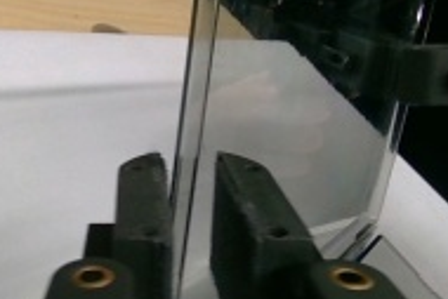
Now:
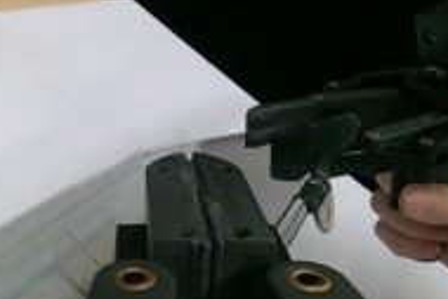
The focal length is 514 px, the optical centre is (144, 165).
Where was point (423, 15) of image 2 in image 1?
moved
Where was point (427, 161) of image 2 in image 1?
moved
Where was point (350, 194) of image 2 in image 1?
out of view
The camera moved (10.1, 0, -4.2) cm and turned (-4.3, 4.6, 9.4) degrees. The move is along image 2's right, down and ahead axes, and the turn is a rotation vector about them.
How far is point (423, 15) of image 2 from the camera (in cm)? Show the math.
Match in image 1: it moved, so can't triangulate
Estimated depth: about 26.9 cm
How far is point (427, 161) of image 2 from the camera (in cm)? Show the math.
Match in image 1: it moved, so can't triangulate
Estimated depth: about 23.5 cm
